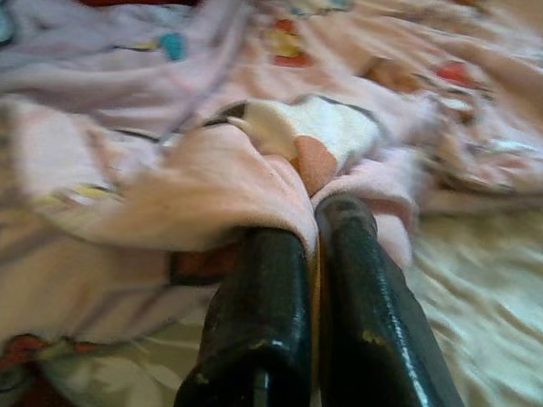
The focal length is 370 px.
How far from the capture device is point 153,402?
30.2cm

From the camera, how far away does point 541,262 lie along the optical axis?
0.395 meters

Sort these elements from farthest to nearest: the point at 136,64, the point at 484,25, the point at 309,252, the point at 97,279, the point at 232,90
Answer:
the point at 484,25, the point at 232,90, the point at 136,64, the point at 97,279, the point at 309,252

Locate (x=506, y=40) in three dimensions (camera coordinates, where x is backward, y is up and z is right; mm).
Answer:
(-662, 304, 439)

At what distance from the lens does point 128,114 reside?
36.0cm

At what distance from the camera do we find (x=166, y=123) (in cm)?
38.7

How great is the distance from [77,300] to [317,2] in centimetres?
61.0

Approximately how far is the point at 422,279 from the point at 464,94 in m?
0.325

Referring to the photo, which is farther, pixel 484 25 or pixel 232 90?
pixel 484 25

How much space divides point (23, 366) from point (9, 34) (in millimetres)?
310

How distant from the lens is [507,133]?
49.4 cm

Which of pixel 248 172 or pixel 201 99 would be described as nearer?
pixel 248 172

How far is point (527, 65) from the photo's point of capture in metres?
0.557

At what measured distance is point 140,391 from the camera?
0.998 ft

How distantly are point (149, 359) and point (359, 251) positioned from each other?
0.292m

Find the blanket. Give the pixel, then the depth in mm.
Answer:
(213, 179), 80 mm

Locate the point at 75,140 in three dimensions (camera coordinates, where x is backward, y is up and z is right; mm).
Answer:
(-300, 52, -162)

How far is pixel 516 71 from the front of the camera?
1.845ft
